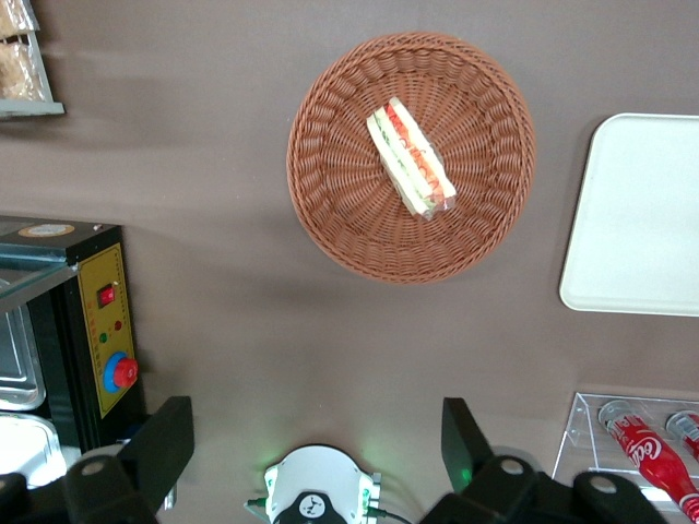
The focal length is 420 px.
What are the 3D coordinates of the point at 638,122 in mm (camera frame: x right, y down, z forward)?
(354, -180, 522)

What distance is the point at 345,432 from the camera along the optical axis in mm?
711

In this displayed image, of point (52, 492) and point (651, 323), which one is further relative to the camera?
point (651, 323)

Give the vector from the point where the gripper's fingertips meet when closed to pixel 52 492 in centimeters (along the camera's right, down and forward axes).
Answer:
(-6.0, 0.2, -6.1)

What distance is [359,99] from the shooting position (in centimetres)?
51.8

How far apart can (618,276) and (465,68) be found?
361 millimetres

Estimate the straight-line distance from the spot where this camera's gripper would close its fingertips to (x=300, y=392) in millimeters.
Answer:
549

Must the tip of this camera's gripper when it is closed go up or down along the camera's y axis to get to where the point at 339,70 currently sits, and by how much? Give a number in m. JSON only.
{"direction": "up", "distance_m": 0.271}

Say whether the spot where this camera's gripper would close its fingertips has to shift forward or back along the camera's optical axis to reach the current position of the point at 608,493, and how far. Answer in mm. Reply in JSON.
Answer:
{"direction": "back", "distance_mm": 72}

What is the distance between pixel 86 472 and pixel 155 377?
65.9cm

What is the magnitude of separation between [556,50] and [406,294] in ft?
1.18

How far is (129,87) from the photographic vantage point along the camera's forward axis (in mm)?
542

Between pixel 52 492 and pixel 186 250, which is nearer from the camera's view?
pixel 52 492

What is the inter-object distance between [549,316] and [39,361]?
2.243 ft

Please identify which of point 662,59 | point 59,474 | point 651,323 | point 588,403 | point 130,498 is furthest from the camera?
point 588,403

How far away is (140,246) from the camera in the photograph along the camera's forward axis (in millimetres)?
615

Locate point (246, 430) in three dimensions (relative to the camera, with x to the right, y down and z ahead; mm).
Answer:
(-181, 278, 720)

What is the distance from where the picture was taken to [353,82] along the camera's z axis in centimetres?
49.6

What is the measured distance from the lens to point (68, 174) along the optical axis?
585 mm

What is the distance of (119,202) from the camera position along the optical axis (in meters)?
0.59

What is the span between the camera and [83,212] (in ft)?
1.98

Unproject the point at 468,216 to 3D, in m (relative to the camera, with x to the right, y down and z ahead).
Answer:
(0.153, -0.067, 0.560)

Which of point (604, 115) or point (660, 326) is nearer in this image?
point (604, 115)

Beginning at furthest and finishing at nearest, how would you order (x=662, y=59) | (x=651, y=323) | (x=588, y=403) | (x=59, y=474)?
(x=588, y=403), (x=651, y=323), (x=59, y=474), (x=662, y=59)

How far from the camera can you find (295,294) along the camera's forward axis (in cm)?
62.8

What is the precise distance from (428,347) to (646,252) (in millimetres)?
327

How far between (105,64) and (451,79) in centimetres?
43.4
